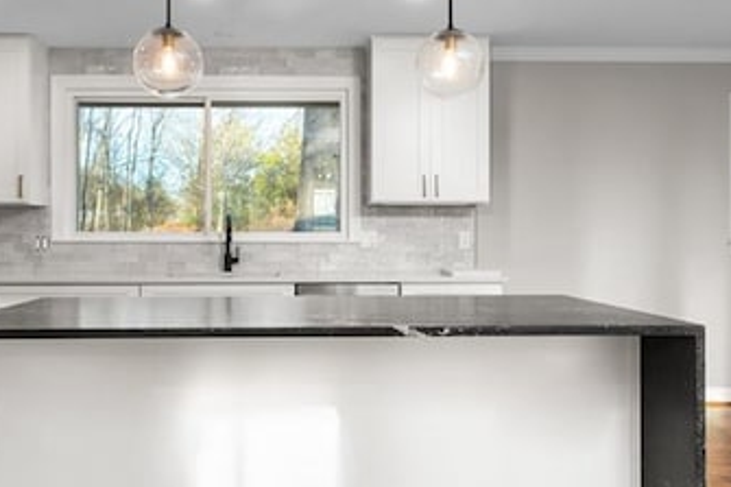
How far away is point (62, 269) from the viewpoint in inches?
183

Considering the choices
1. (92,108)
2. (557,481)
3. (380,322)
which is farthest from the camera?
(92,108)

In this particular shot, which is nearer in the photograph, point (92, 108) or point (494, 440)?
point (494, 440)

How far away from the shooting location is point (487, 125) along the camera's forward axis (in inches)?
183

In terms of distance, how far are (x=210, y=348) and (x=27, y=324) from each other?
0.55 metres

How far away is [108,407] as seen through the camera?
86.6 inches

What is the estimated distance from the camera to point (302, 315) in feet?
7.00

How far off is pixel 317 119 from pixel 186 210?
105 centimetres

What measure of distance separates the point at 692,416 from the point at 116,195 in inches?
147

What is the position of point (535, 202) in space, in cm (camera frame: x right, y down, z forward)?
(110, -28, 498)

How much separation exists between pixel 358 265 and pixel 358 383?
255cm

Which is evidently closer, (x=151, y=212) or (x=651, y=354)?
(x=651, y=354)

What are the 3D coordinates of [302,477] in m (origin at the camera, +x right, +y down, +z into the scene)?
(-0.20, 0.71, 2.29)

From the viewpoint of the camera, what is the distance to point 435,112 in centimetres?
456

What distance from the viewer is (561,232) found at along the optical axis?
197 inches

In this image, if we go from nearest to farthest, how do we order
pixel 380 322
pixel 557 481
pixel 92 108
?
pixel 380 322
pixel 557 481
pixel 92 108

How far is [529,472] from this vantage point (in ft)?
7.74

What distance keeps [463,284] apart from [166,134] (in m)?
2.13

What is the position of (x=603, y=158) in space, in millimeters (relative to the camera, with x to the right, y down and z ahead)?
(1546, -563, 5020)

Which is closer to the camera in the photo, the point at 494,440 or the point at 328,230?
the point at 494,440

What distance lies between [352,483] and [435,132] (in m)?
2.71

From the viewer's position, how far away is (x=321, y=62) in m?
4.76

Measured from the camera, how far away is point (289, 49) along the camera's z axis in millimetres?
4734
